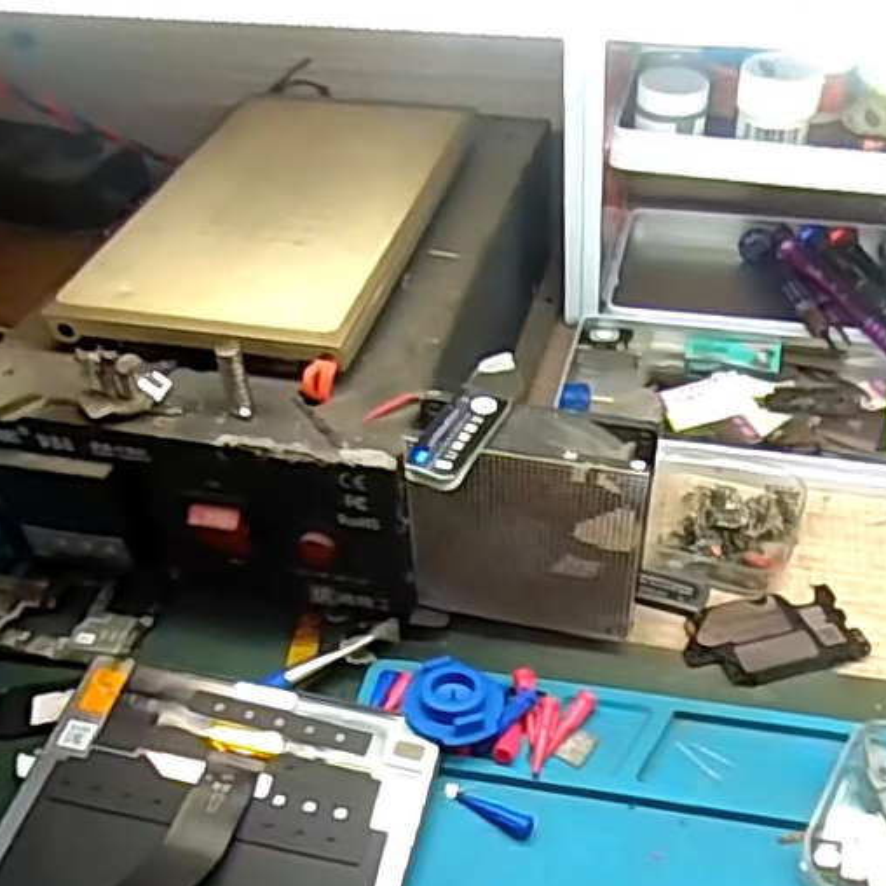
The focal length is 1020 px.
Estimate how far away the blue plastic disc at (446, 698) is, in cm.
34.7
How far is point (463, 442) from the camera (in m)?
0.321
